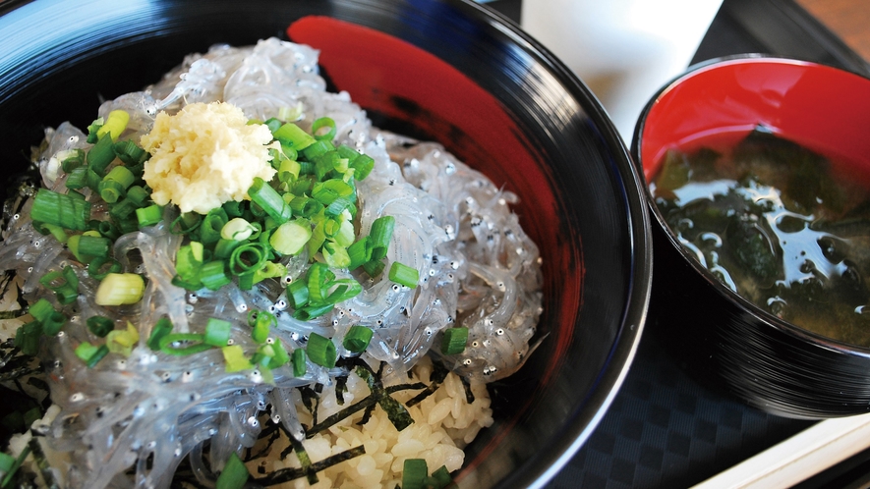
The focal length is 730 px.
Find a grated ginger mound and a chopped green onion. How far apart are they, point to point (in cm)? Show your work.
Grated ginger mound: pixel (205, 156), depth ~ 14.6 cm
Chopped green onion: pixel (60, 210), depth ~ 15.7 cm
Difference across the image ~ 3.6 cm
Depth difference = 15.7 - 14.6 = 1.1 cm
Distance = sqrt(difference across the image**2 + depth difference**2) = sqrt(3.6**2 + 1.1**2) = 3.8 cm
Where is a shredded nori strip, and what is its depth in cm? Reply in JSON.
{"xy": [373, 402], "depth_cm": 16.7}
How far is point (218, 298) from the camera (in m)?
0.155
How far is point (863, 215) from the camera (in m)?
0.210
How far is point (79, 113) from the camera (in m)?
0.203
